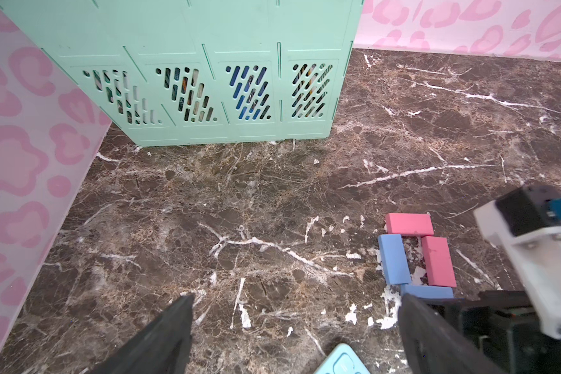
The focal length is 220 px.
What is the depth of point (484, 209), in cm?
17.1
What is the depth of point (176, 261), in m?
0.295
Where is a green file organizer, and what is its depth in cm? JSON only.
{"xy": [198, 67], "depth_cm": 25.1}
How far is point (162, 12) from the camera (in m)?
0.201
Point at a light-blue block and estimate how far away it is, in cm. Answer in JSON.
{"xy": [342, 365], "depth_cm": 24.1}
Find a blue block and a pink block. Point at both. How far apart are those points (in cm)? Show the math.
Blue block: at (396, 268), depth ≈ 28.5 cm
Pink block: at (438, 264), depth ≈ 28.9 cm
Difference in the image plane ≈ 5.9 cm
Depth difference = 28.9 − 28.5 = 0.4 cm
Straight-line distance = √(difference in the image plane² + depth difference²) = √(5.9² + 0.4²) = 5.9 cm
